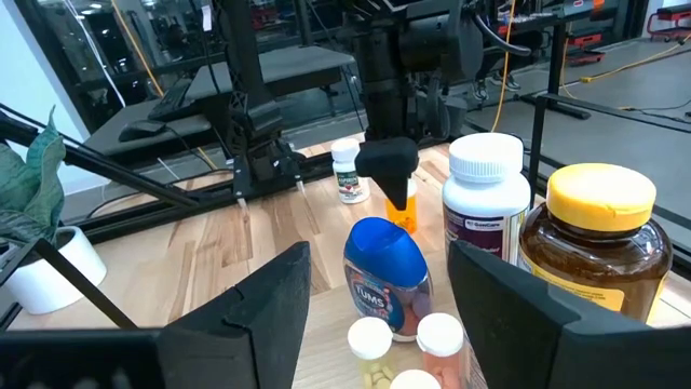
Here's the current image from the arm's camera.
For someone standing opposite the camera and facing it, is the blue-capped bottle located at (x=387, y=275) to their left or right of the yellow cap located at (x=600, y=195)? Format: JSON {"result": "right"}
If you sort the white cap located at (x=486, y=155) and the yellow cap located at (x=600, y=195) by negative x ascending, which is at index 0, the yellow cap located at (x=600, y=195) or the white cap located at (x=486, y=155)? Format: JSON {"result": "the yellow cap"}
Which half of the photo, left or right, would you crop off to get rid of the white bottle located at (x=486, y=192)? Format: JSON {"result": "right"}
